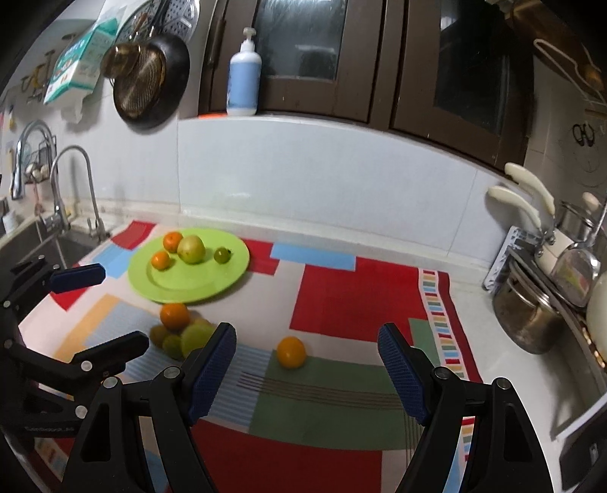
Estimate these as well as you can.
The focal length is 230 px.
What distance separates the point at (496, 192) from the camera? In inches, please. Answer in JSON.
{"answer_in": 12.3}
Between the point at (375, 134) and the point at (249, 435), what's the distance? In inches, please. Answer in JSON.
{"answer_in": 17.5}
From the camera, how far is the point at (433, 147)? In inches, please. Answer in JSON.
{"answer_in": 14.2}
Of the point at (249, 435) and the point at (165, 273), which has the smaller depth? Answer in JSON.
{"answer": "point at (249, 435)"}
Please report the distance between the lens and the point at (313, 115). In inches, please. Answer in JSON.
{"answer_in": 15.2}
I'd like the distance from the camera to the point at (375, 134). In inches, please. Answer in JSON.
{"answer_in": 13.3}
